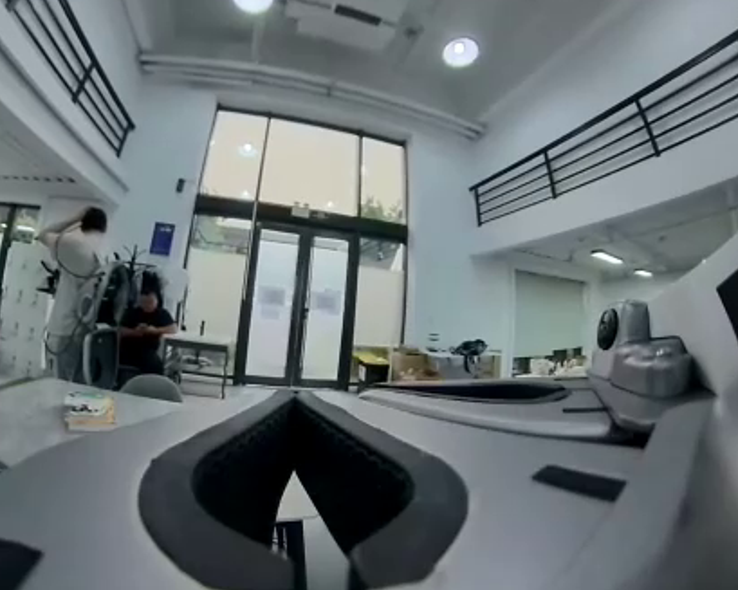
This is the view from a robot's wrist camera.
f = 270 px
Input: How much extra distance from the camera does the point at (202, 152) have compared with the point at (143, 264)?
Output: ~0.44 m.
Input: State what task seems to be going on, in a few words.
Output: No clear task is visible
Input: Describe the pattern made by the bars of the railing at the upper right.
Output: The black railing has several parallel rails crossed by upright posts.
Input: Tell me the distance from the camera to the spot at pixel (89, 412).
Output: ~0.55 m.
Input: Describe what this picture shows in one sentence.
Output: A wide-angle view over a black gripper-like part shows a bright, high-ceilinged room with tall glass doors, upper-level railings and two people on the left.
